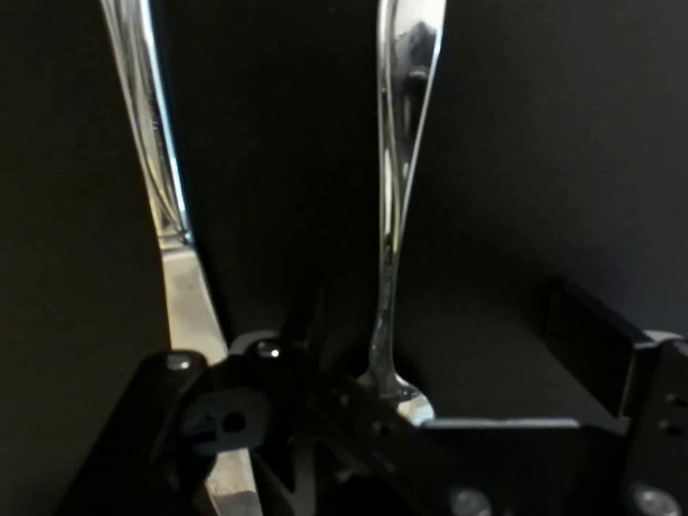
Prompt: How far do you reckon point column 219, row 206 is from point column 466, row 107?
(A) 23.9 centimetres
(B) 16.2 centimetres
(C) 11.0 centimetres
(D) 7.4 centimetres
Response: D

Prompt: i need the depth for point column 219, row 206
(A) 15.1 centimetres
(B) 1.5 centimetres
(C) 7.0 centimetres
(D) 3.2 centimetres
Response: A

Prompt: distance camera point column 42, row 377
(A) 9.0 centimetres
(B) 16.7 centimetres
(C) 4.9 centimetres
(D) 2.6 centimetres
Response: B

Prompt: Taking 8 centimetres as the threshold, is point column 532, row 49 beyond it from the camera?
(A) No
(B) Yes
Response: B

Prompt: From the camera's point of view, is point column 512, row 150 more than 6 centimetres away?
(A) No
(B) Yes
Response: B

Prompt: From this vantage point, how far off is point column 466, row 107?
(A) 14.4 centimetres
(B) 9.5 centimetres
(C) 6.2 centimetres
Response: A

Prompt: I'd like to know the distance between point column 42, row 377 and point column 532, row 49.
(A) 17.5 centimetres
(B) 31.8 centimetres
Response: A

